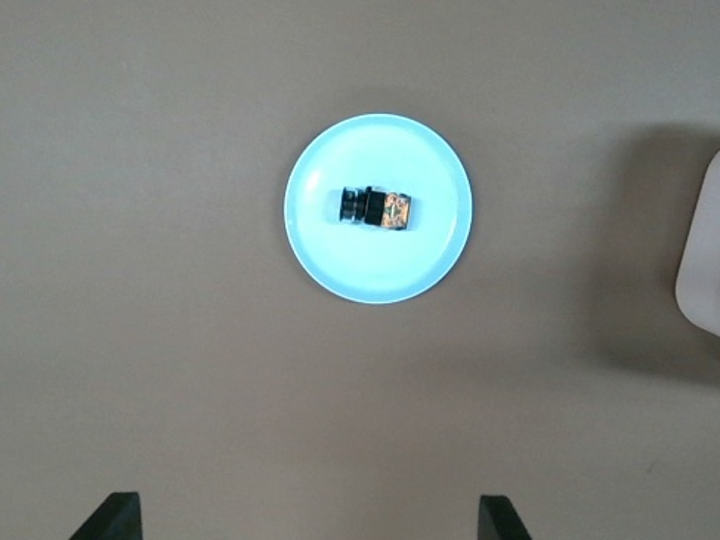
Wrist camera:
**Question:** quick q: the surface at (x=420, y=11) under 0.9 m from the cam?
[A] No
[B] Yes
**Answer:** B

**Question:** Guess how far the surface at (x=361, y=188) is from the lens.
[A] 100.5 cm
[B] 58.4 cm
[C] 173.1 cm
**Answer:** B

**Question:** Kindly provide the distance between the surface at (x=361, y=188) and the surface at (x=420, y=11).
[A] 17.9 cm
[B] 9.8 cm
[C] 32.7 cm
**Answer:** A

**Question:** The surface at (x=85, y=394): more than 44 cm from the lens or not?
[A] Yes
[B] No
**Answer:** A

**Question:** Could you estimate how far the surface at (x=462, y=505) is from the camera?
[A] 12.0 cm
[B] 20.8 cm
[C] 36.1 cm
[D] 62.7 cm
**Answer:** D

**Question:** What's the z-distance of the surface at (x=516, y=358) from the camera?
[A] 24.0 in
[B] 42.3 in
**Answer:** A

